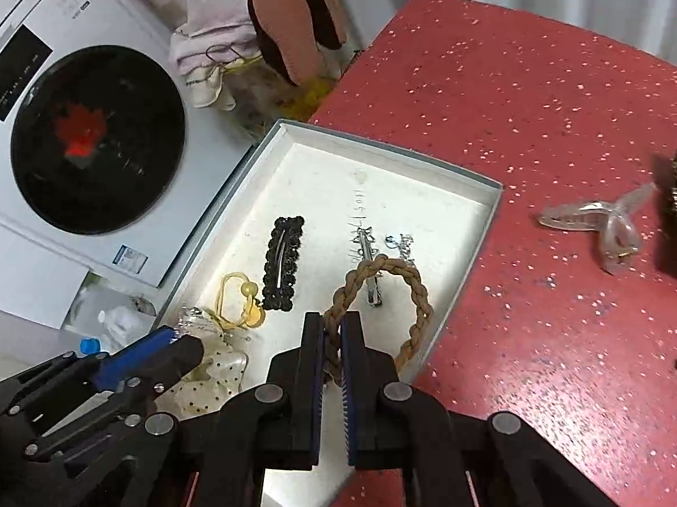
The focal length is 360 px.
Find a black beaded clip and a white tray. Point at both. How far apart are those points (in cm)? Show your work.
Black beaded clip: pixel (281, 256), depth ≈ 28.6 cm
White tray: pixel (329, 178), depth ≈ 30.9 cm
Gap in the image plane ≈ 7.7 cm
Depth gap = 30.9 - 28.6 = 2.3 cm
Distance = √(gap in the image plane² + depth gap²) = √(7.7² + 2.3²) = 8.0 cm
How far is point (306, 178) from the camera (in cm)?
31.9
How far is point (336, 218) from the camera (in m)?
0.290
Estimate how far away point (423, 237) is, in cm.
25.7
